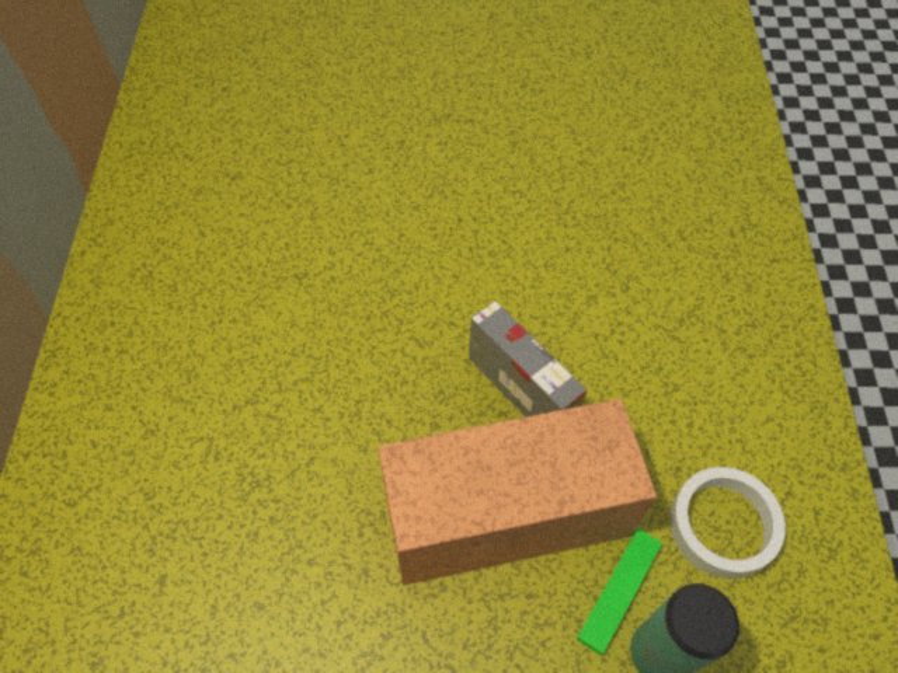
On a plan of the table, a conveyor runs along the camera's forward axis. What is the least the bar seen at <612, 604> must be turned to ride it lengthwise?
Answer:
32°
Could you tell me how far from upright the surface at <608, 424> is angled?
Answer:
90°
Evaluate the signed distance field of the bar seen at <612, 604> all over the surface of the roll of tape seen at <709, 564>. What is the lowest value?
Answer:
1.5 cm
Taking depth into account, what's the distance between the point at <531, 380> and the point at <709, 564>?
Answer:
22.2 cm
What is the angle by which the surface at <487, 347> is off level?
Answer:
89°
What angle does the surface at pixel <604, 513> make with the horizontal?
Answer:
89°
